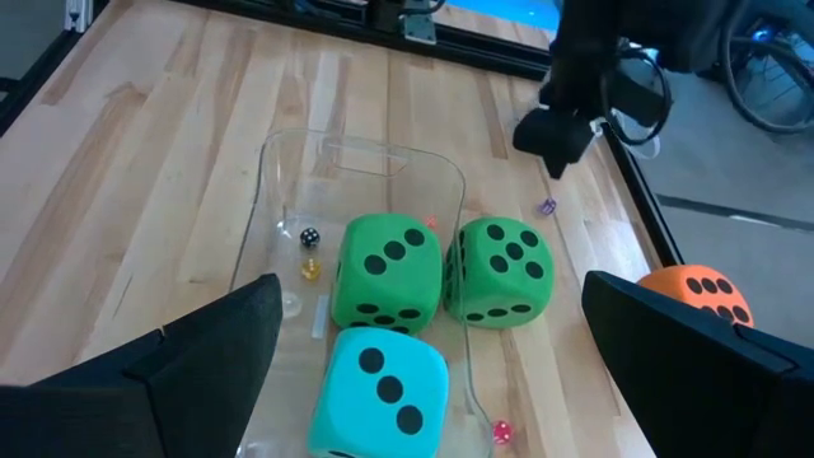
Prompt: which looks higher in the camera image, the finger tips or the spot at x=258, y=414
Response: The finger tips are higher in the camera image.

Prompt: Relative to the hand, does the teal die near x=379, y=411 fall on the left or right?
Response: For the teal die near x=379, y=411, it's left.

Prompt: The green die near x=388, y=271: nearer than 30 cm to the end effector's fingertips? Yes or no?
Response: yes

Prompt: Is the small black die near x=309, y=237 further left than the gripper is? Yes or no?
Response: yes

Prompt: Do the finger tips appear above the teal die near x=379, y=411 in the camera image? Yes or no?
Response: Yes.

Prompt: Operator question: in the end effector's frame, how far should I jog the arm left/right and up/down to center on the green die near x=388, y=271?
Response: In the end effector's frame, pointing the fingers straight at the green die near x=388, y=271 calls for a shift of 2.3 cm left and 8.3 cm down.

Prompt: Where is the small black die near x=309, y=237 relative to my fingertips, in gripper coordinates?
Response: Shift 9.9 cm left, 8.8 cm down and 26.5 cm forward.

